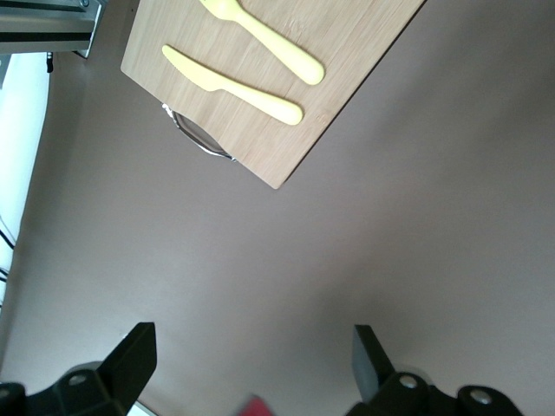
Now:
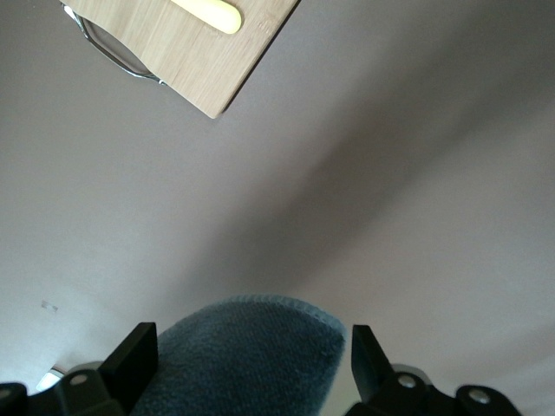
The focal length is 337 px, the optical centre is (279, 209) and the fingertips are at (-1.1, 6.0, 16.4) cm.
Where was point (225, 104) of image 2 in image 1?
[286, 177]
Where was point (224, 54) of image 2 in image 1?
[287, 139]
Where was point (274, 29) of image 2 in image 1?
[329, 120]
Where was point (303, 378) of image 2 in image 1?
out of view
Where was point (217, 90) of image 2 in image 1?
[280, 167]
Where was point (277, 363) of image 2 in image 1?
out of view
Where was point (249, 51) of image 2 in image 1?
[308, 137]
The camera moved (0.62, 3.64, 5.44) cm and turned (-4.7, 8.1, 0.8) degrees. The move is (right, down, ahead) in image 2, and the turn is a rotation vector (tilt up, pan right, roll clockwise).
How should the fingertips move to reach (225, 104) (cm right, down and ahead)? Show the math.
Same point in image 1: (286, 177)
Lens distortion: small
Corrected for the turn = (286, 177) rotated by (4.7, -8.1, -0.8) degrees = (237, 149)
Shift in y = 149 − 104 = 45 px
Pixels from centre = 149 − 209 = -60 px
Depth = (focal length × move down − pixels from centre × move ahead) / shift = (337 × 3.64 − (-60) × 5.44) / 45 = (1226.68 − (-326.4)) / 45 = 1553.08 / 45 = 34.5 cm
Right of the camera = (x − centre x) × depth / focal length = (225 − 279) × 34.5 / 337 = -5.5 cm
Down from the camera = (y − centre y) × depth / focal length = (104 − 209) × 34.5 / 337 = -10.7 cm
From the fingertips = (right, down, depth) − fingertips = (-5.5, -10.7, 34.5) − (-1.1, 6.0, 16.4) = (-4.4, -16.7, 18.1) cm
Between the fingers? no
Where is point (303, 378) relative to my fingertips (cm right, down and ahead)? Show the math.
Same point in image 1: out of view, so can't triangulate
Depth ≈ 14.8 cm
Right of the camera = (x − centre x) × depth / focal length = (303 − 279) × 14.8 / 337 = 1.1 cm
Down from the camera = (y − centre y) × depth / focal length = (378 − 209) × 14.8 / 337 = 7.4 cm
From the fingertips = (right, down, depth) − fingertips = (1.1, 7.4, 14.8) − (-1.1, 6.0, 16.4) = (2.2, 1.4, -1.6) cm
Between the fingers? maybe
